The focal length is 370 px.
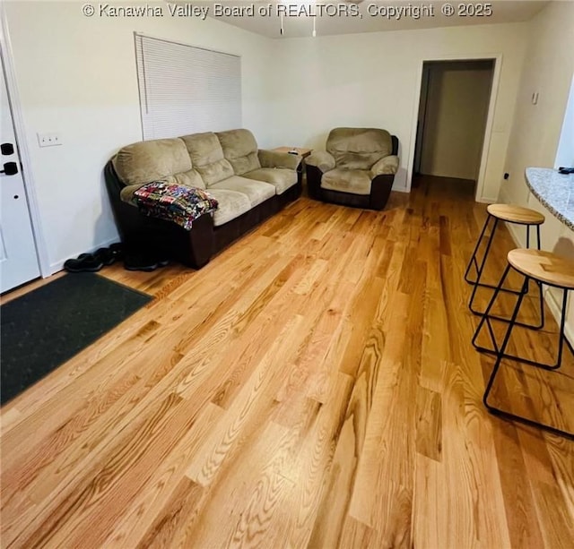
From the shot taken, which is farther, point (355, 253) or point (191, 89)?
point (191, 89)

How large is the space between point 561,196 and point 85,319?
2.92 meters

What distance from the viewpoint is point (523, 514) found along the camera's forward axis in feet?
4.49

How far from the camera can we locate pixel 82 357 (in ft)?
7.09

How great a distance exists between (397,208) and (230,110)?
2.58 meters

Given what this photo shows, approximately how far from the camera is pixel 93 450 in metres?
1.61

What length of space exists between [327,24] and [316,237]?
2.79 metres

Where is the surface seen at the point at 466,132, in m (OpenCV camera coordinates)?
(3.14, -2.49, 6.54)

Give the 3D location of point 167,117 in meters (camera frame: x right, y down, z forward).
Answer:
(-1.26, -1.66, 3.95)

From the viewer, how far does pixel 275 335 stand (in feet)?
7.77

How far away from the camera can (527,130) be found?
12.8 ft

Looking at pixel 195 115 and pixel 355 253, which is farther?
pixel 195 115

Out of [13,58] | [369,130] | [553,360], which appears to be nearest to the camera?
[553,360]

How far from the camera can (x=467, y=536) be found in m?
1.30

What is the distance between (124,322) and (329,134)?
423 cm

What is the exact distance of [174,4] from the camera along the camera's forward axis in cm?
367

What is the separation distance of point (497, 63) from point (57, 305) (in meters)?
5.49

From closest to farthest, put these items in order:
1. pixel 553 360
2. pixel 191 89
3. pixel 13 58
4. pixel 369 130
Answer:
pixel 553 360
pixel 13 58
pixel 191 89
pixel 369 130

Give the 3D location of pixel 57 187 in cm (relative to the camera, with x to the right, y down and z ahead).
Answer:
(-182, -69, 298)

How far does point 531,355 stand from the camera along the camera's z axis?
2174mm

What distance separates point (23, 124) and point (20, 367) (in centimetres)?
172

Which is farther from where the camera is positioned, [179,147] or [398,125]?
[398,125]

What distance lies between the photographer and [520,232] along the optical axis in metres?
3.74
